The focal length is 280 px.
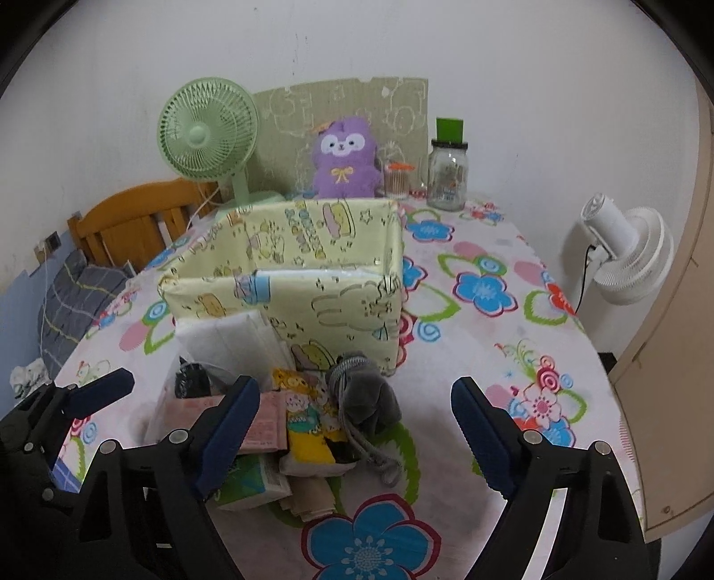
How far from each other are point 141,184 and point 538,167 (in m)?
1.187

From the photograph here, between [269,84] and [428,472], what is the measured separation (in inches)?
30.08

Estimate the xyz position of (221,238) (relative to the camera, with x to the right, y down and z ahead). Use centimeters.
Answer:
(-14.8, -7.5, 27.4)

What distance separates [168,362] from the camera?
24.9 centimetres

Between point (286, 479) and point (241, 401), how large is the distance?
3.26 inches

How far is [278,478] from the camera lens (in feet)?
0.446

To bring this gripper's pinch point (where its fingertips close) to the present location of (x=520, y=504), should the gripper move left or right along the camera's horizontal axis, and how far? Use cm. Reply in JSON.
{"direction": "right", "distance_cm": 3.8}

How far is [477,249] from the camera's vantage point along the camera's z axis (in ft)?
1.256

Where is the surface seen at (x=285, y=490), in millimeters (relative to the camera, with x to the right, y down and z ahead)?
(-41, 110, 133)

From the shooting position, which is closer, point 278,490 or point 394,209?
point 278,490

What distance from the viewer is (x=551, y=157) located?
489mm

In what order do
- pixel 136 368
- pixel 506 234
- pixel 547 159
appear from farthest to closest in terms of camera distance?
pixel 547 159, pixel 506 234, pixel 136 368

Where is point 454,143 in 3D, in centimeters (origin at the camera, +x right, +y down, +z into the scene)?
(18.4, -29.8, 41.7)

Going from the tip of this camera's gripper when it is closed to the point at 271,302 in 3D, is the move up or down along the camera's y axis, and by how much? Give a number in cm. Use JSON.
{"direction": "up", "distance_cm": 3.9}

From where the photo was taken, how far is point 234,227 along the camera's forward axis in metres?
0.295

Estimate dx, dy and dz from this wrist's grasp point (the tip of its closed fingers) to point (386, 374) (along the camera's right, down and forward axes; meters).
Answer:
(0.026, 0.022, 0.098)

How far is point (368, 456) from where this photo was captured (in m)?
0.166

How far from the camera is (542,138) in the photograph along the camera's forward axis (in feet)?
1.523

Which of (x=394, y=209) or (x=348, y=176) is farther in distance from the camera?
(x=348, y=176)

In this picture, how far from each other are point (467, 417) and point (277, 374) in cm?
12.9

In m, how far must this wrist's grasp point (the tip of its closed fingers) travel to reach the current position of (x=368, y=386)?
0.035

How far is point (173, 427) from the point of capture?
141mm

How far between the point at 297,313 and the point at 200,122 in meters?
0.437

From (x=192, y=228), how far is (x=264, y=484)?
0.618m

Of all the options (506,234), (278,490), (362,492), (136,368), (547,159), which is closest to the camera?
(278,490)

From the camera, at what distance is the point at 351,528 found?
0.134 m

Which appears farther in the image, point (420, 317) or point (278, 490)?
point (420, 317)
